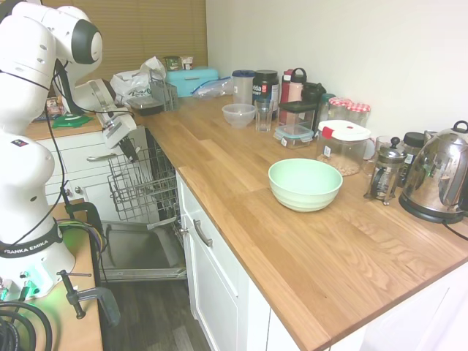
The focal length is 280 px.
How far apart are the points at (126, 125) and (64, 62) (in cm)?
30.4
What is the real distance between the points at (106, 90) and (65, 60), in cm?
21.6
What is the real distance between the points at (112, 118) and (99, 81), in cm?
13.9
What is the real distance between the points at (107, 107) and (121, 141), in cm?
14.4
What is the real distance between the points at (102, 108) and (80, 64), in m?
0.278
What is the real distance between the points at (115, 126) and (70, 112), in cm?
16.8
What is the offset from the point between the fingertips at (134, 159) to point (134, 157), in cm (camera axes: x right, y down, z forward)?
0.3, -0.8, -1.0
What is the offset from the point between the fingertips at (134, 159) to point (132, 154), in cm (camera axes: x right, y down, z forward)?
-0.2, -2.0, -1.3
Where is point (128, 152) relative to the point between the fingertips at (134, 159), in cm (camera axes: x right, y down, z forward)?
-1.9, -2.9, -1.4
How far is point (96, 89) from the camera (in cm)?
103.3
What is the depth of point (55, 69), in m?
0.865
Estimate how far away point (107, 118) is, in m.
1.119
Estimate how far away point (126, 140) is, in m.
1.155
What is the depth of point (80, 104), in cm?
102.1
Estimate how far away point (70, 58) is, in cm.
82.7
